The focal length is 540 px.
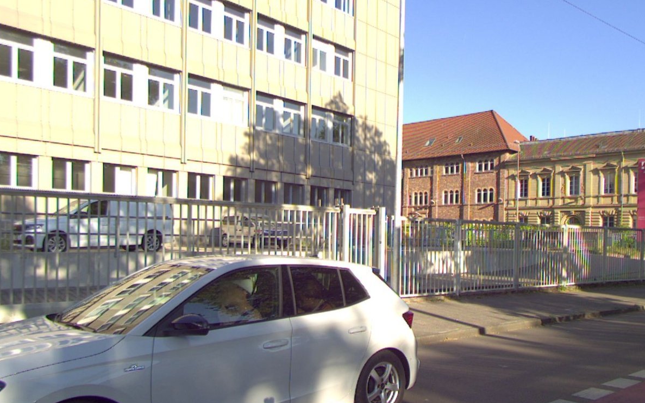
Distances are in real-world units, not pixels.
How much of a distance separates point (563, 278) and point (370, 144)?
25.3m

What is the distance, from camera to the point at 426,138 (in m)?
71.8

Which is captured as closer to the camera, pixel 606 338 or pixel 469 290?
pixel 606 338

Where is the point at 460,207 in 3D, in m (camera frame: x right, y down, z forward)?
(16.70, 0.68, 65.27)

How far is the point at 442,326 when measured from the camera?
9190mm

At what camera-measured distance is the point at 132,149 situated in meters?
27.8

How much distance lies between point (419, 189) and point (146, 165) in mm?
46351

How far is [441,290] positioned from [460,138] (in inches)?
2245

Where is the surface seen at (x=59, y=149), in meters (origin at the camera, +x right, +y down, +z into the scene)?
(-12.16, -2.31, 25.35)

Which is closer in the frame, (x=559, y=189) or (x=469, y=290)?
(x=469, y=290)

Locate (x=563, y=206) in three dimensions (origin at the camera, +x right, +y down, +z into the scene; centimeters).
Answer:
(2529, 51, 5647)

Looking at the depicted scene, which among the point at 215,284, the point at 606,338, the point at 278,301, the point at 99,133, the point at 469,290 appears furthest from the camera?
the point at 99,133

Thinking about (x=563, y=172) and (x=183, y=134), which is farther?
(x=563, y=172)

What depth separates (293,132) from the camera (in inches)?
1421

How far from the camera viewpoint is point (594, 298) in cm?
1375

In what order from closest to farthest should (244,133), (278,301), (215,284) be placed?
(215,284) → (278,301) → (244,133)

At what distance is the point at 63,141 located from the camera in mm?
25451

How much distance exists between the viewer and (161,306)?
3.45 m

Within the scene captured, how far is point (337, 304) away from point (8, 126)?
944 inches

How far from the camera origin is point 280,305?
160 inches

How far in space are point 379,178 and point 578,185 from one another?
26632mm

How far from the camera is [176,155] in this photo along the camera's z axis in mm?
29517

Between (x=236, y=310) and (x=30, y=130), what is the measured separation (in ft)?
78.4
